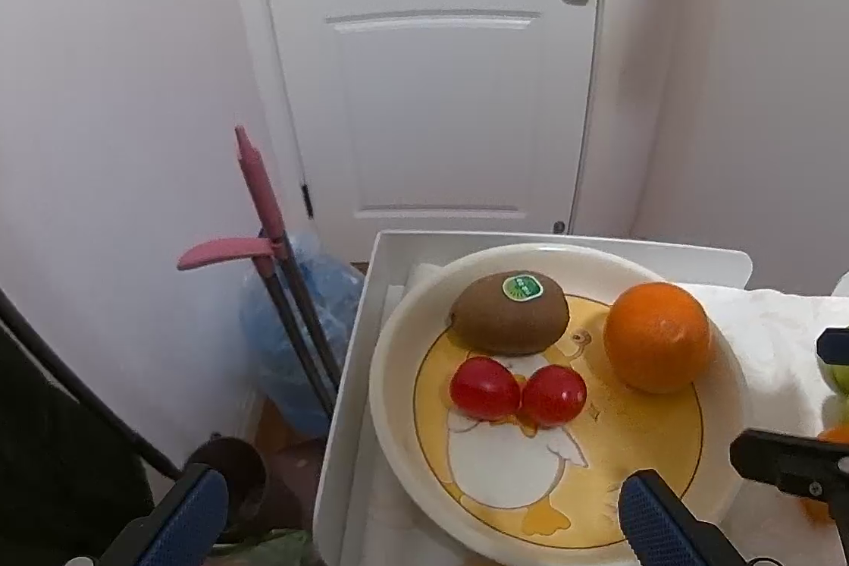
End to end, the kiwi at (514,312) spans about 0.064 m.
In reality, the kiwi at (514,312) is 0.044 m wide.
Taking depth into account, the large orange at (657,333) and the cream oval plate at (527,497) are 0.101 m apart.
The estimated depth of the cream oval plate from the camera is 0.203 m.
